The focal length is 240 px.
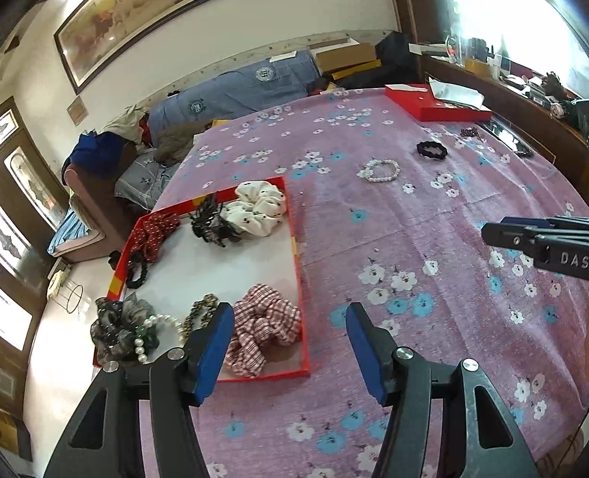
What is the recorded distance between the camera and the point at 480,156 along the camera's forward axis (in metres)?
0.30

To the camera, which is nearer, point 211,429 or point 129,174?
point 211,429

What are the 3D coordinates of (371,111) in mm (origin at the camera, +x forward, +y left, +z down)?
(510, -196, -325)

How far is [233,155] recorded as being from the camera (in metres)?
0.49

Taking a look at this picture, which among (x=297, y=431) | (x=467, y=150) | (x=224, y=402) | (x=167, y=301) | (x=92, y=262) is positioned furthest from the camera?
(x=92, y=262)

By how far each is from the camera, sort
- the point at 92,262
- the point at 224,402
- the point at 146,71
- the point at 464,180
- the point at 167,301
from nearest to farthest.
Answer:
the point at 224,402, the point at 167,301, the point at 464,180, the point at 146,71, the point at 92,262

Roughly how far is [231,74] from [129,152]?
40.23 inches

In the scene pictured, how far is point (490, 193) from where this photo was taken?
10.07 inches

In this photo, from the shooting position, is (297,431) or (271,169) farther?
(271,169)

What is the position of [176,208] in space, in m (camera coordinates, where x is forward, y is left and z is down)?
(0.346, 0.191, -0.050)

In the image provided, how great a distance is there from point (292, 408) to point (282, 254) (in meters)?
0.16

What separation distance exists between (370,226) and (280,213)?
114 mm

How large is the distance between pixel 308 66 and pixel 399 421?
68.65 inches

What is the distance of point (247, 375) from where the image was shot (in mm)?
158

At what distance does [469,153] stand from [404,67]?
1.22 metres

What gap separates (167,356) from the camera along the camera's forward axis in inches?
2.78

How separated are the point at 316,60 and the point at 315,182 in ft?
4.02

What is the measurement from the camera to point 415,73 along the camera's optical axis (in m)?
1.05

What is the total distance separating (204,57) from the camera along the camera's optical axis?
1.39m

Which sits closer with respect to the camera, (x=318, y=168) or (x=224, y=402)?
(x=224, y=402)

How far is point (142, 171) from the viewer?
4.693 feet

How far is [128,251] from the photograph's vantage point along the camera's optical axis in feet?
1.00

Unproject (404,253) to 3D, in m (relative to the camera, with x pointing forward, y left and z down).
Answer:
(0.234, -0.119, 0.015)
